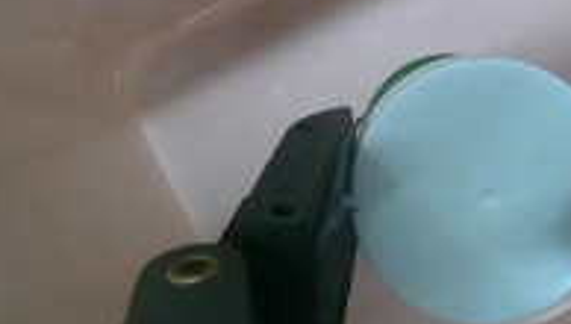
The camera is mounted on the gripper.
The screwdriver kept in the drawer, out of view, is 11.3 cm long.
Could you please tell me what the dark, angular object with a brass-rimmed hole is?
It appears to be part of a gripper, such as a finger or jaw.
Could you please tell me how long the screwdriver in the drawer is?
The screwdriver is 11.3 cm long.
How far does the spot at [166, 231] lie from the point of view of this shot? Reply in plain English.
Estimated at 8.3 in.
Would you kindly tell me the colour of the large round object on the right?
Its flat round face is pale blue, with a bit of green showing behind it.
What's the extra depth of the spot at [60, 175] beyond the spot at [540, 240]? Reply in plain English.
About 3.2 in.
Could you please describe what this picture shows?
A dark gripper finger is next to a round, pale blue, lid-like object, with a whitish surface and a pinkish-beige edge behind them.
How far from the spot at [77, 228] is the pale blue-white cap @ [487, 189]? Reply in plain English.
I get 4.2 in.
